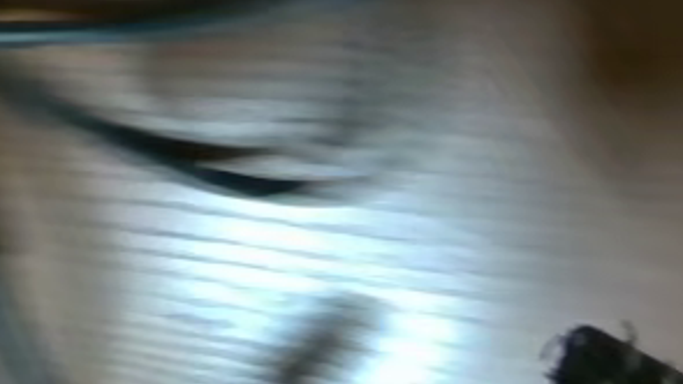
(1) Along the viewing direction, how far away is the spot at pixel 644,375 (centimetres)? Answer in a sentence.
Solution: The spot at pixel 644,375 lies at roughly 9.1 cm from the camera.
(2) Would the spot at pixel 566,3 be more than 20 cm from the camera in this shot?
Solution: no
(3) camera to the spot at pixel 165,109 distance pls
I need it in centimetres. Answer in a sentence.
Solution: From the viewpoint of this photo, the spot at pixel 165,109 is 13.6 cm away.
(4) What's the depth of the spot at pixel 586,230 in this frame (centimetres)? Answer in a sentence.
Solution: The spot at pixel 586,230 appears at a camera distance of 13.4 cm.
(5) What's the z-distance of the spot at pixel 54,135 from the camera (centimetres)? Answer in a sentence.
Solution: Along the camera's viewing axis, the spot at pixel 54,135 is 14.2 cm out.
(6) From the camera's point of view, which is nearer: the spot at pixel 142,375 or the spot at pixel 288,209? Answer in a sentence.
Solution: For the spot at pixel 142,375 versus the spot at pixel 288,209, closer to the camera is the spot at pixel 288,209.
